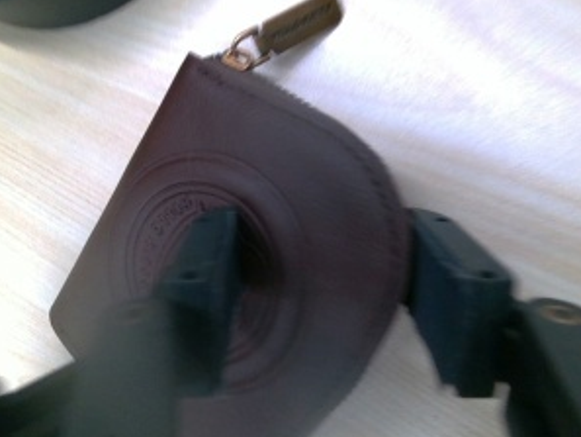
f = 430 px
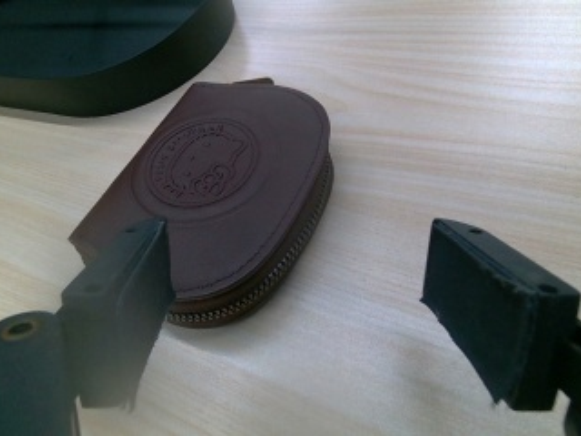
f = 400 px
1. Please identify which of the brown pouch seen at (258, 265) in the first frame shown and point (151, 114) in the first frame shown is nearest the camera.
The brown pouch seen at (258, 265) in the first frame shown.
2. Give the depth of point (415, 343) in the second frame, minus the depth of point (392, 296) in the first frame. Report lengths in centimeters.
3.6 cm.
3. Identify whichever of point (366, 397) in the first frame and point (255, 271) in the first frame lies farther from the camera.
Point (366, 397) in the first frame.
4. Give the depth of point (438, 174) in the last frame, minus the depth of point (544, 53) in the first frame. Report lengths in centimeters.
6.1 cm.
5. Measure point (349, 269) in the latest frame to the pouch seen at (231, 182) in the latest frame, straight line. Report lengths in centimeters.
5.6 cm.
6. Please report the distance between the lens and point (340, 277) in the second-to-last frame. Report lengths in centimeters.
10.5 cm.
